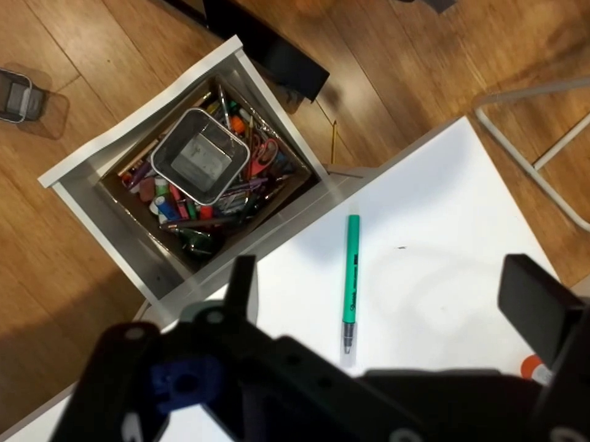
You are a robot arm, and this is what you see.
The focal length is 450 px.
How far off is the spot at pixel (286, 227) from whoever took this picture? [mm] No need to be exact. Number only.

518

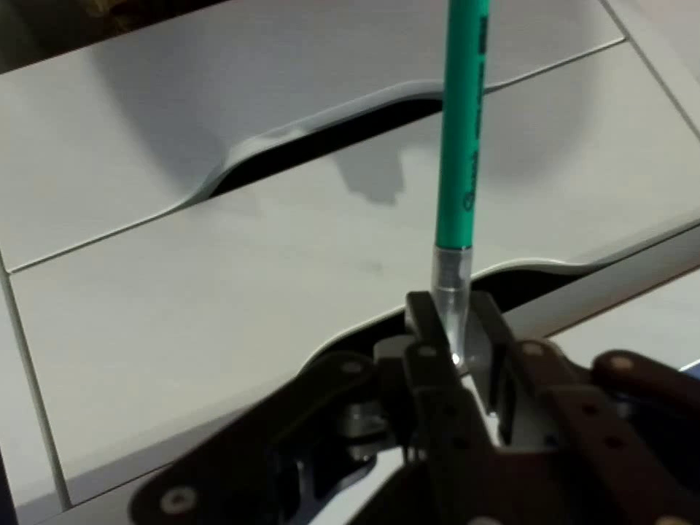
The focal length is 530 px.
How far off is the slim green pen seen at (462, 131) from whoever took this picture? [mm] No need to be exact. Number only.

148

